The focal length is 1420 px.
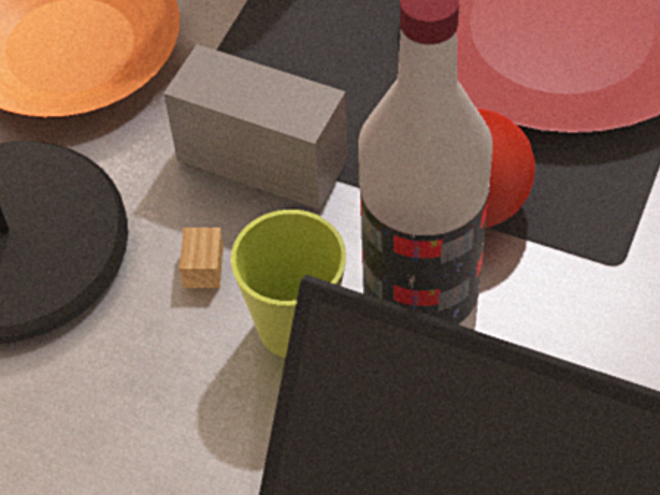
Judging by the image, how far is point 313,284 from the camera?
0.778 metres

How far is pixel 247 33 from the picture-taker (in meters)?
1.113

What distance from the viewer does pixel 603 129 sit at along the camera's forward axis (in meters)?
1.016

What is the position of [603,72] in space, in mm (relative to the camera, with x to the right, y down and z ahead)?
(206, -132, 1071)

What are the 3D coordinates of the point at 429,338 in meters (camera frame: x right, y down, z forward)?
(0.054, 0.049, 0.764)

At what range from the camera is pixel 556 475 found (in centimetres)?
76.5

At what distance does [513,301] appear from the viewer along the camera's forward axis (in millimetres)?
964

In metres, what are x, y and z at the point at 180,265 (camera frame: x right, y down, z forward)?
(-0.102, 0.012, 0.963)

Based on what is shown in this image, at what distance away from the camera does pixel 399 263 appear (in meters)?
0.844

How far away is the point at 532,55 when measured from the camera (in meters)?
1.084

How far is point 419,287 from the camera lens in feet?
2.818

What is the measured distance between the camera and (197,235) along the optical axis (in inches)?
38.45
